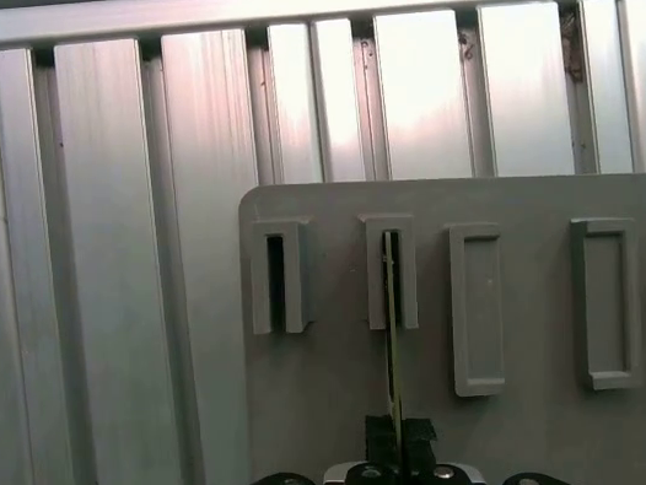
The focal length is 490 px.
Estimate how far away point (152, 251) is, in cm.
18.0
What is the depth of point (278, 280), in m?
0.162
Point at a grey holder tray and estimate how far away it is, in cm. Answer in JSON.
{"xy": [581, 334], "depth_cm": 17.0}
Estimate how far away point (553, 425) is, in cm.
17.6
